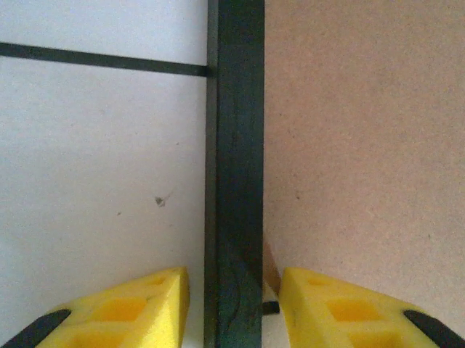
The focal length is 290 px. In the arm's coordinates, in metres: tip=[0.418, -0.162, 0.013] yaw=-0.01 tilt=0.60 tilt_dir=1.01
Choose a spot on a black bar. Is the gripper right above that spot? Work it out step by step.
Black bar: at (236, 21)
Spot straight below the gripper: (235, 280)
Error right in the image ≈ -0.003 m
Error up in the image ≈ 0.082 m
Image right, in the arm's axes = (cos(yaw), sin(yaw)) = (cos(-0.01), sin(-0.01)) = (1.000, -0.010)
Image up, in the arm's axes = (-sin(yaw), cos(yaw)) = (0.010, 1.000)
Move = error right × image right + error up × image up = -0.003 × (1.000, -0.010) + 0.082 × (0.010, 1.000) = (-0.002, 0.082) m
Target = tip + move = (0.418, -0.162) + (-0.002, 0.082) = (0.416, -0.080) m
Length of the move = √((-0.002)² + 0.082²) = 0.082 m
Lined up (within 0.02 m)? 0.082 ≥ 0.02, so no
